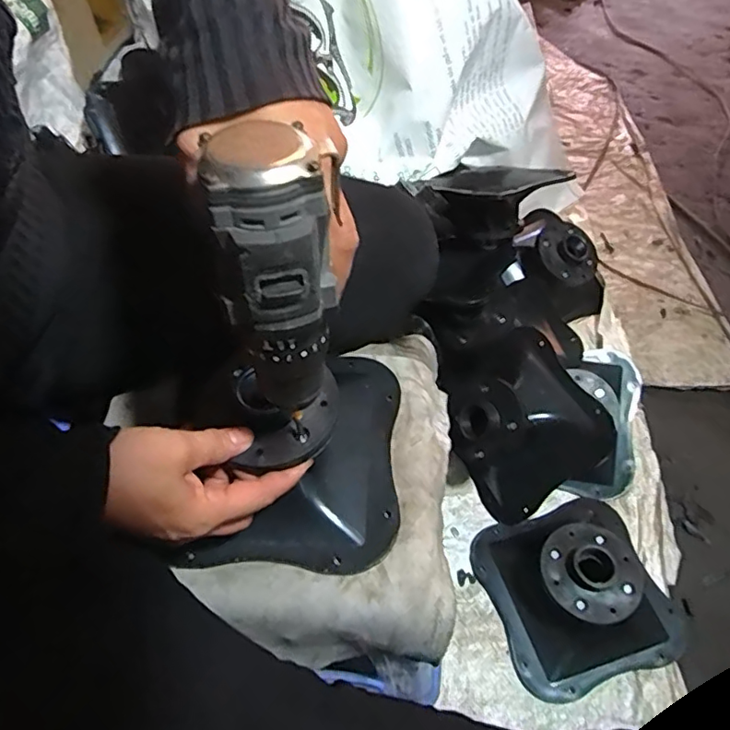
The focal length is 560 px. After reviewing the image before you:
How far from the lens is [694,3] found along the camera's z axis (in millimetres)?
1566

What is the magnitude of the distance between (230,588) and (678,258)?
0.89m

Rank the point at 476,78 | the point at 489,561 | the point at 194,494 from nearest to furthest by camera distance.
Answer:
the point at 194,494 → the point at 489,561 → the point at 476,78

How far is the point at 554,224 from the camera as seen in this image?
2.749 ft

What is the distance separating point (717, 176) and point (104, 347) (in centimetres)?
114.5

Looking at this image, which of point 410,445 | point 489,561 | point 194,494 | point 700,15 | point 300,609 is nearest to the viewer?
point 194,494

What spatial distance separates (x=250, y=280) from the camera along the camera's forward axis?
0.758 feet

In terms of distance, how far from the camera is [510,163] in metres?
0.87

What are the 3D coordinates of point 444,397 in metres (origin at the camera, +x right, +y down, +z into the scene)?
(0.074, 0.030, 0.520)

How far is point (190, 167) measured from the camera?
257 millimetres

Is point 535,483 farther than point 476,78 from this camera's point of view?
No

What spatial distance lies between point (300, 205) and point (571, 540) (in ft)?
1.63

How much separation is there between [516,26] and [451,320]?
454mm

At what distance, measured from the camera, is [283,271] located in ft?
0.77

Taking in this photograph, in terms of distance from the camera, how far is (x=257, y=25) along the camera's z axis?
0.25 meters

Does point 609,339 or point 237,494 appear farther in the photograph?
point 609,339

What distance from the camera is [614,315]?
86.2 centimetres

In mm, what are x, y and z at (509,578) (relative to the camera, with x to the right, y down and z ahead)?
(159, 235, 620)

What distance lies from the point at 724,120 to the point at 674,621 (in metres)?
1.10

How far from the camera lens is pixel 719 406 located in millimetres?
765

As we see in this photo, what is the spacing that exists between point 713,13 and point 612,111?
64.1 cm

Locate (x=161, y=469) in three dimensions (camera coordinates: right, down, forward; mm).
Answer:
(-109, 56, 301)

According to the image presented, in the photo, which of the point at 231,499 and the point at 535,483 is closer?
the point at 231,499
